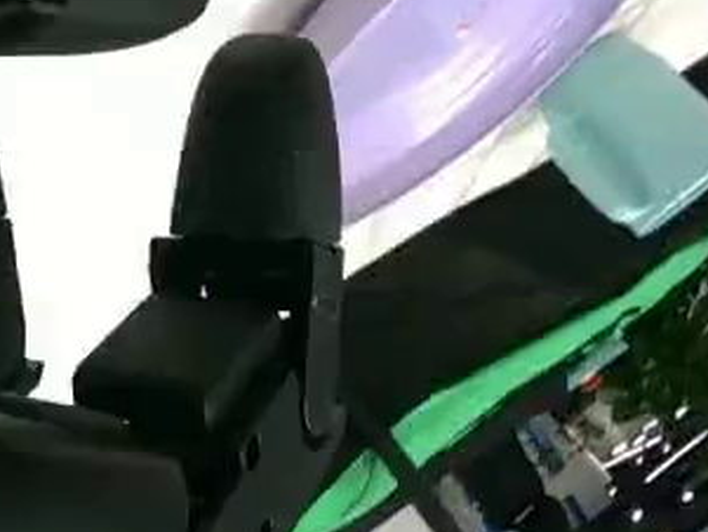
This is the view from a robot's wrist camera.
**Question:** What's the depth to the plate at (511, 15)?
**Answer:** 0.386 meters

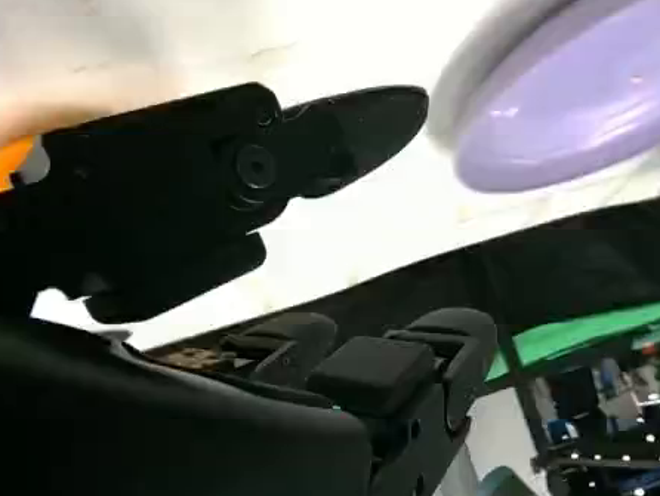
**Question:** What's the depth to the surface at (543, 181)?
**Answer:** 0.380 meters

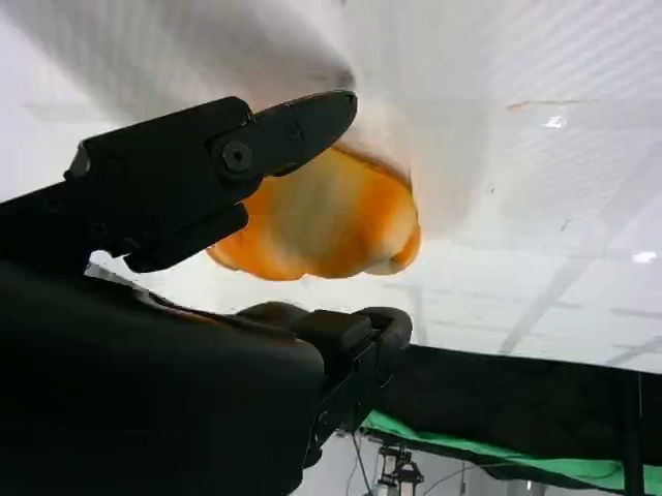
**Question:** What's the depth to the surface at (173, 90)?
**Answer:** 0.161 meters

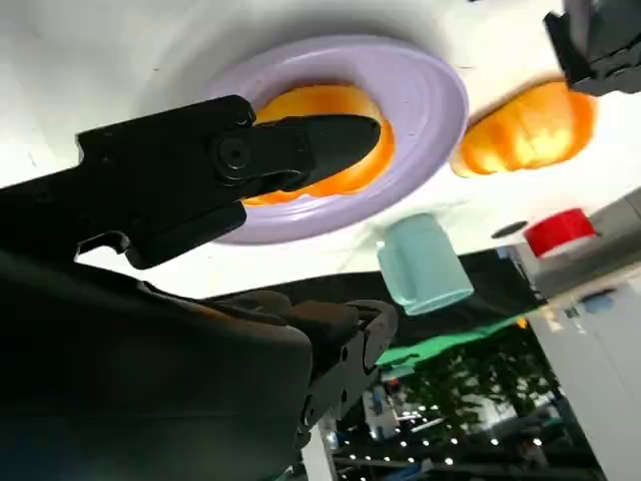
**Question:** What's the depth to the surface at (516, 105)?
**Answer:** 0.274 meters

